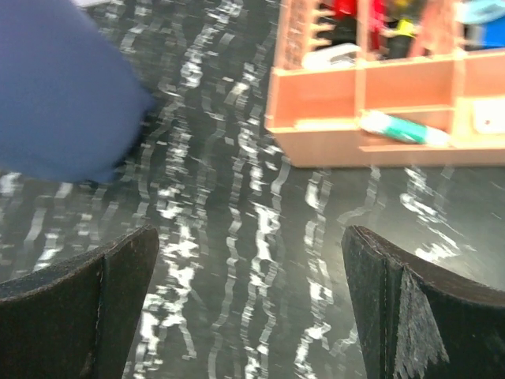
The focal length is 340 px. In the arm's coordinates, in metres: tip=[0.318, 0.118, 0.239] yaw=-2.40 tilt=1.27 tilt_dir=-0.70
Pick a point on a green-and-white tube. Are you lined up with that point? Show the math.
Green-and-white tube: at (382, 124)
Going straight down, the gripper lands at: (336, 283)
Offset right in the image ≈ 0.063 m
Offset up in the image ≈ 0.129 m
Image right, in the arm's axes = (cos(yaw), sin(yaw)) = (cos(-2.40), sin(-2.40)) = (-0.737, -0.675)
Image up, in the arm's axes = (-sin(yaw), cos(yaw)) = (0.675, -0.737)
Move = offset right × image right + offset up × image up = 0.063 × (-0.737, -0.675) + 0.129 × (0.675, -0.737) = (0.041, -0.138) m
Target = tip + move = (0.318, 0.118) + (0.041, -0.138) = (0.359, -0.020) m
Distance to move = √(0.041² + (-0.138)²) = 0.144 m
Lined up (within 0.02 m)? 0.144 ≥ 0.02, so no
